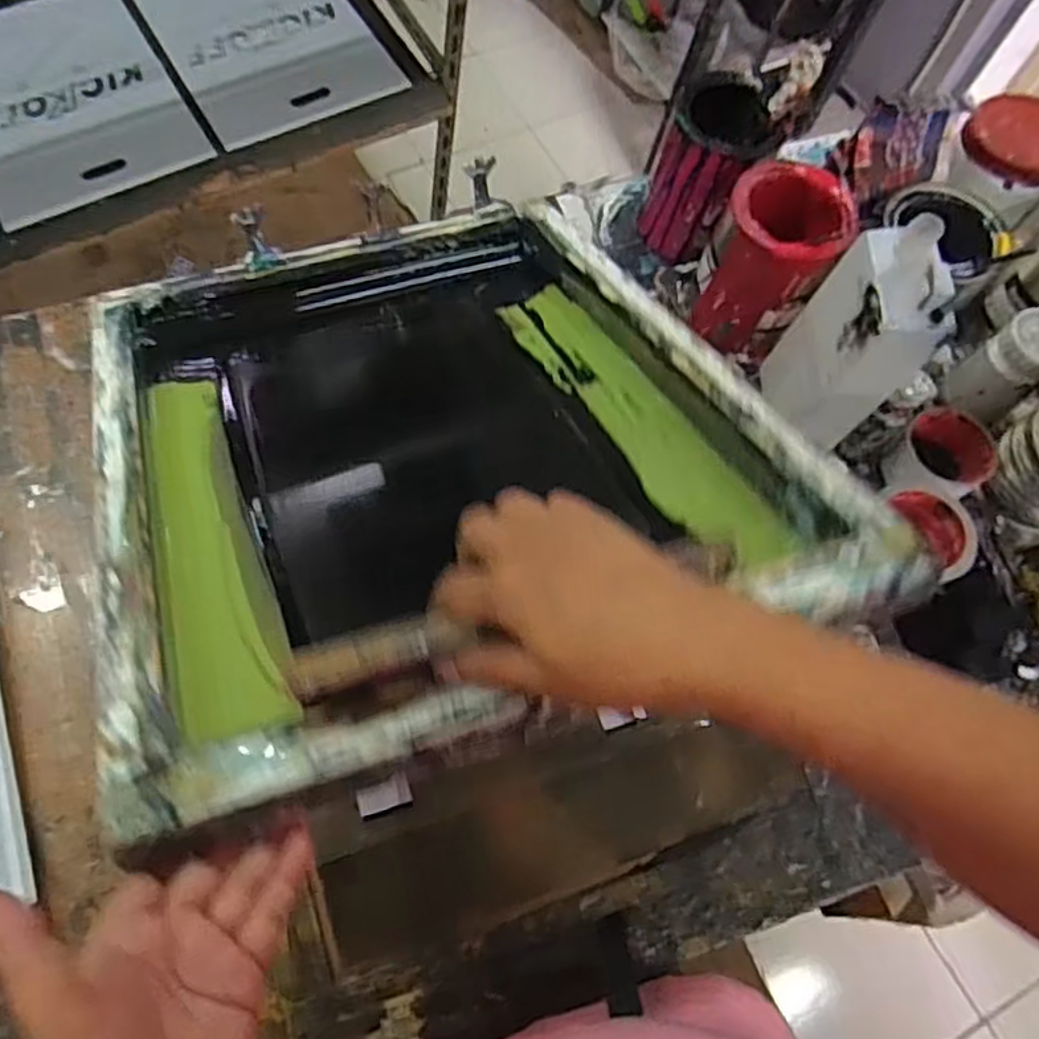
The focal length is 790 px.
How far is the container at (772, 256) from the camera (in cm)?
74.6
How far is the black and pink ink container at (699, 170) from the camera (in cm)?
79.5
